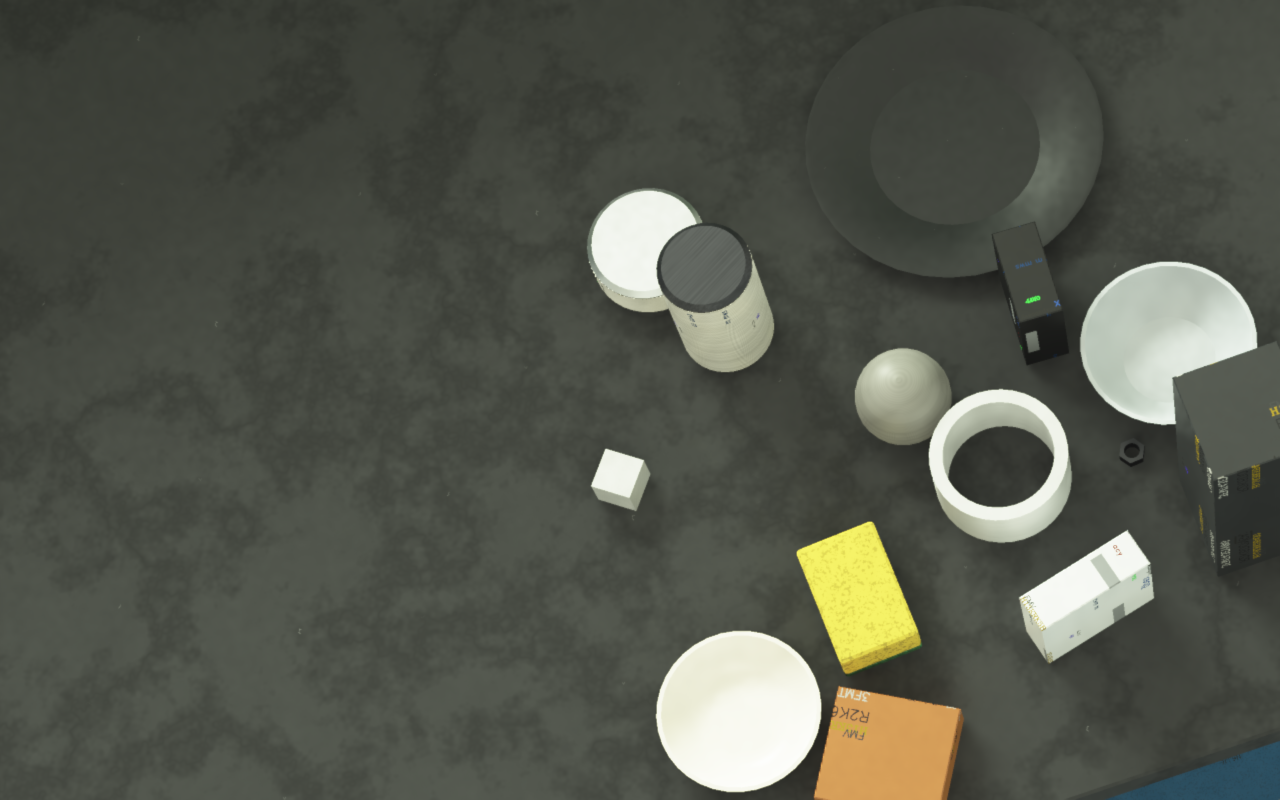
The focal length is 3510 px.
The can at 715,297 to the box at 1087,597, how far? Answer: 1 foot
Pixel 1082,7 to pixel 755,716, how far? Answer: 2 feet
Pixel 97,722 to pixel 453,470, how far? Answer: 1 foot
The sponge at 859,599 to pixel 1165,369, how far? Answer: 1 foot
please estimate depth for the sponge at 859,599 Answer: 8 feet
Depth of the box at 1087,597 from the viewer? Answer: 8 feet
